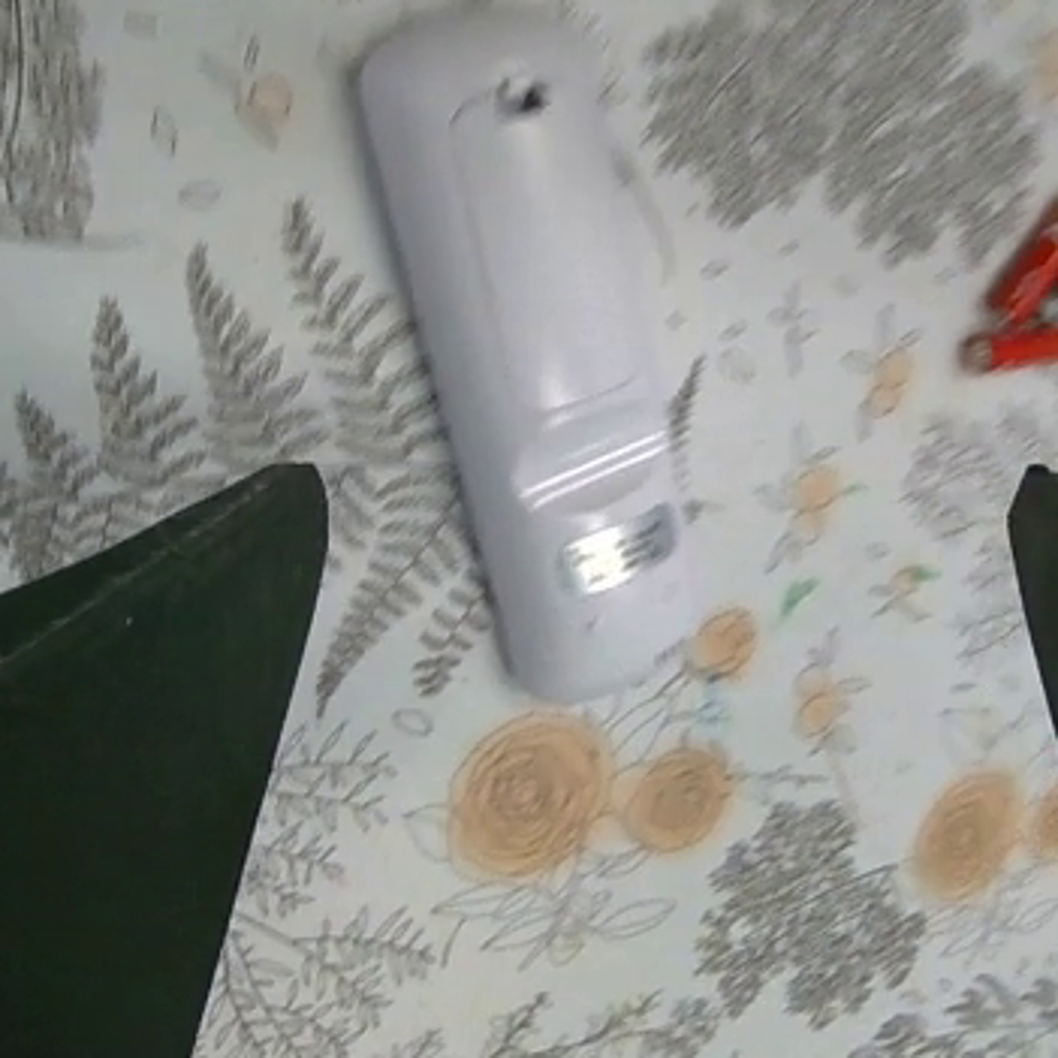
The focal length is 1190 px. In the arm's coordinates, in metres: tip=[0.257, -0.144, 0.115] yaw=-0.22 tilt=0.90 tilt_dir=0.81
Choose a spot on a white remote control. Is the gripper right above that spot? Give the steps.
White remote control: at (477, 91)
Spot straight below the gripper: (393, 384)
Gap right in the picture ≈ 0.017 m
Gap up in the picture ≈ 0.057 m
Picture right, in the arm's axes = (cos(yaw), sin(yaw)) = (cos(-0.22), sin(-0.22)) = (0.976, -0.218)
Picture up, in the arm's axes = (-sin(yaw), cos(yaw)) = (0.218, 0.976)
Move = gap right * picture right + gap up * picture up = 0.017 * (0.976, -0.218) + 0.057 * (0.218, 0.976) = (0.029, 0.052) m
Goal = tip + move = (0.257, -0.144) + (0.029, 0.052) = (0.286, -0.092) m
Distance to move = sqrt(0.029^2 + 0.052^2) = 0.060 m
Lined up (within 0.02 m)? 0.060 >= 0.02, so no
